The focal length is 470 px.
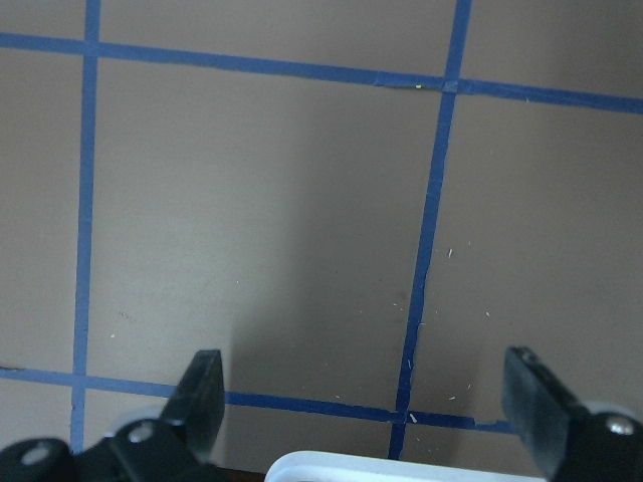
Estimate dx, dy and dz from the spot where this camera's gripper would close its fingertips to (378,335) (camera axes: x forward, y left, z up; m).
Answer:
(0.177, -0.023, -0.030)

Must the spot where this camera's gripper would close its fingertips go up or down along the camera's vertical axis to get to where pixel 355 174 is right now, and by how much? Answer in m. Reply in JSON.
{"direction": "up", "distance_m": 0.083}

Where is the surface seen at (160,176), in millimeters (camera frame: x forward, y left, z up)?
(325, 117, 44)

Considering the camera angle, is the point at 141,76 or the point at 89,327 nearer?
the point at 141,76

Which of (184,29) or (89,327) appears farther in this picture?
(89,327)

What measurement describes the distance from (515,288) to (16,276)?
0.356 m

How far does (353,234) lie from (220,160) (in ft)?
0.343

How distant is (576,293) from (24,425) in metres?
0.416

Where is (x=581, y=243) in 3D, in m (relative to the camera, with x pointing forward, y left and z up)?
(0.323, -0.173, -0.003)

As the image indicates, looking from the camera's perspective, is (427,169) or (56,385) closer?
(427,169)

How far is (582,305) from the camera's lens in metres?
0.329

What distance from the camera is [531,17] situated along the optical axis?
305 millimetres

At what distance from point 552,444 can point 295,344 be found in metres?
0.245

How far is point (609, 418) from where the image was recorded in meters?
0.098

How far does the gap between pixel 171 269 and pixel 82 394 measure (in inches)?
4.67

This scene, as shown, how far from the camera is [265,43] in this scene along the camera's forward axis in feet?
1.021

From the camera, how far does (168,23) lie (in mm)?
311

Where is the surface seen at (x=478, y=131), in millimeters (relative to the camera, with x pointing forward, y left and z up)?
(315, -100, 73)

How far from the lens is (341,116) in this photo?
316 millimetres

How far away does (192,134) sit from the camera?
32.0 centimetres

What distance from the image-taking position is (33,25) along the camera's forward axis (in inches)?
12.34

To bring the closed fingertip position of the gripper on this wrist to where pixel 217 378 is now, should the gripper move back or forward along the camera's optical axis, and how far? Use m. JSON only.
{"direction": "back", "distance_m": 0.020}

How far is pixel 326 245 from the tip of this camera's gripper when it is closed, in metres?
0.173

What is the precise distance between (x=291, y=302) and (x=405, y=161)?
12.7 cm

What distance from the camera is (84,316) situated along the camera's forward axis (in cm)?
34.0
